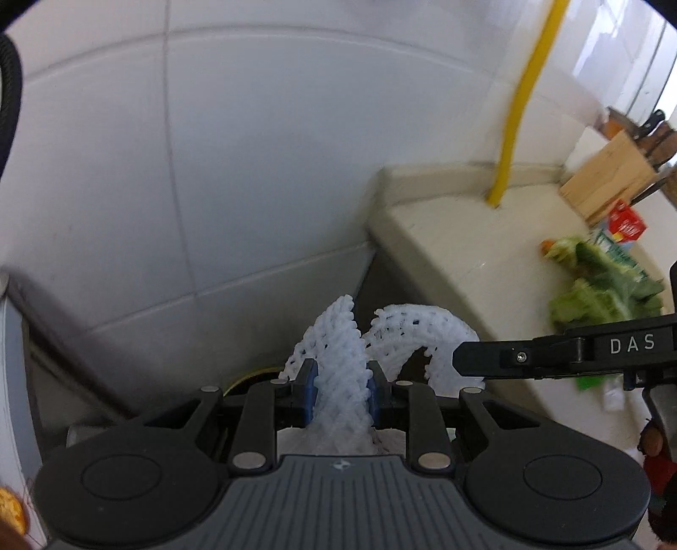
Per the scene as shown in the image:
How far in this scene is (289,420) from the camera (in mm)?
93

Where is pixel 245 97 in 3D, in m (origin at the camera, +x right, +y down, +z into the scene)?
(-0.063, -0.129, 0.172)

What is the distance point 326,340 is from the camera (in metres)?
0.134

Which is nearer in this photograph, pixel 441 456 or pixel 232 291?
pixel 441 456

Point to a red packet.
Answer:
(626,222)

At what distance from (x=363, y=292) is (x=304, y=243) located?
0.495ft

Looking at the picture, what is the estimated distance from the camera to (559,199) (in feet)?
1.652

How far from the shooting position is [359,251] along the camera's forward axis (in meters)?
0.394

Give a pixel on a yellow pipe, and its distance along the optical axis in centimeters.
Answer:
(521, 102), 29.2 centimeters

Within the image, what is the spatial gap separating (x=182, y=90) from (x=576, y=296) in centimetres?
37.3

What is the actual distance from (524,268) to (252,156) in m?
0.307

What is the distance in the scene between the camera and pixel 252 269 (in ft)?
1.032

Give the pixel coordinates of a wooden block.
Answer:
(609,182)

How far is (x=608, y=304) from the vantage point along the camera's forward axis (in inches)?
9.22

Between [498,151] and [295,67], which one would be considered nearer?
[295,67]

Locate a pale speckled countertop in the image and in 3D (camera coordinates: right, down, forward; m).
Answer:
(487, 246), at (0.164, -0.052, 0.325)

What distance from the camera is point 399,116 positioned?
0.252 metres

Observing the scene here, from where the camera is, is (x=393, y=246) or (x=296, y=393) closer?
(x=296, y=393)

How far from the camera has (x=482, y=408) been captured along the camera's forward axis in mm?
79

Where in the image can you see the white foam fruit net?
(343, 364)

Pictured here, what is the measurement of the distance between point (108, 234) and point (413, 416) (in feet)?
0.774

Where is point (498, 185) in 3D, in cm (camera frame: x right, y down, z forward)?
(21.3, -14.4, 37.1)
